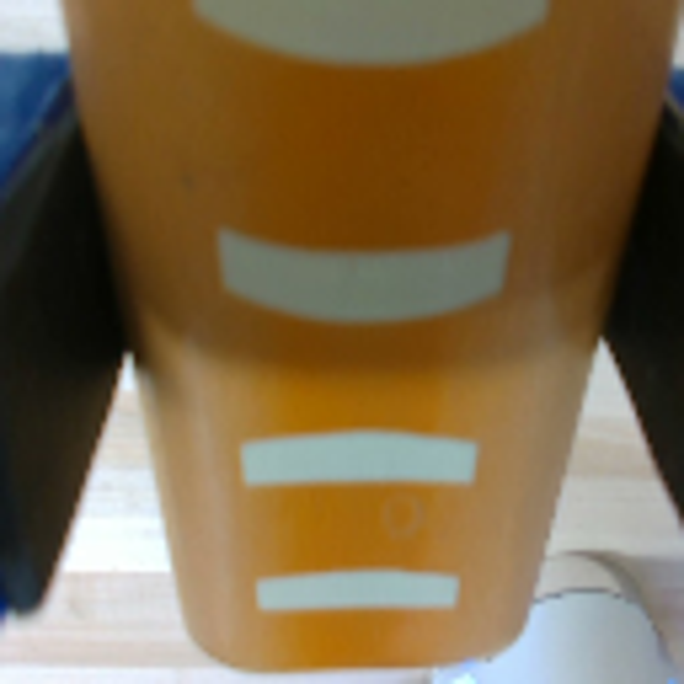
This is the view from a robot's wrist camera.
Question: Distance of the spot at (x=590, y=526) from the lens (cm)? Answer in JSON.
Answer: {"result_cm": 41.8}

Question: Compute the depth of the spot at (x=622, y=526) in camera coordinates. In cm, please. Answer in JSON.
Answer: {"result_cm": 42.1}

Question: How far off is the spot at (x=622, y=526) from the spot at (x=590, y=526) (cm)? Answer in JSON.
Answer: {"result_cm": 2.1}

